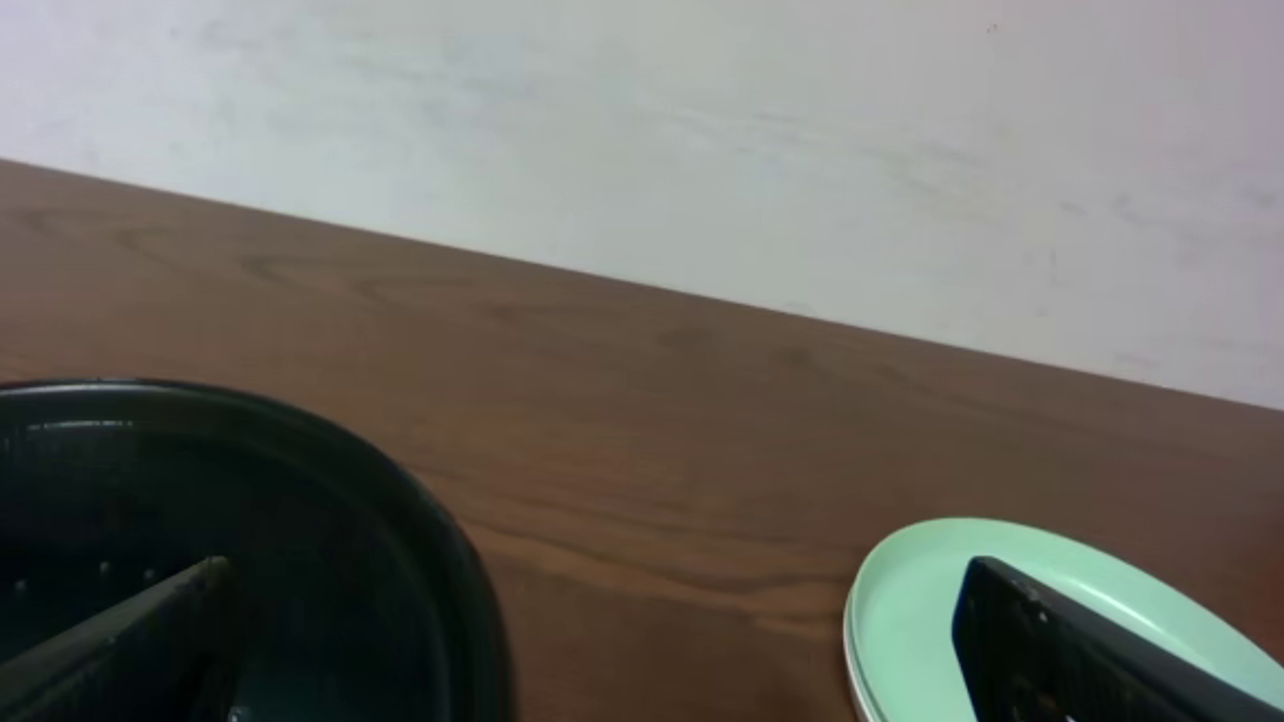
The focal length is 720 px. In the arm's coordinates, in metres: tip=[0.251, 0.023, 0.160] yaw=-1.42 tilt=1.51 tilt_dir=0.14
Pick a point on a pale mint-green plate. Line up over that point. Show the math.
Pale mint-green plate: at (902, 667)
Where the gripper would land: below the picture
Offset right in the picture: about 0.149 m
Offset up in the picture: about 0.136 m
Picture right, in the arm's axes = (cos(yaw), sin(yaw)) = (cos(-1.42), sin(-1.42)) = (0.150, -0.989)
Picture up, in the arm's axes = (-sin(yaw), cos(yaw)) = (0.989, 0.150)
Move = offset right * picture right + offset up * picture up = 0.149 * (0.150, -0.989) + 0.136 * (0.989, 0.150) = (0.157, -0.127) m
New position = tip + move = (0.251, 0.023) + (0.157, -0.127) = (0.408, -0.104) m
Distance to move = sqrt(0.157^2 + (-0.127)^2) = 0.202 m
Already lined up (within 0.02 m)? 0.202 >= 0.02, so no
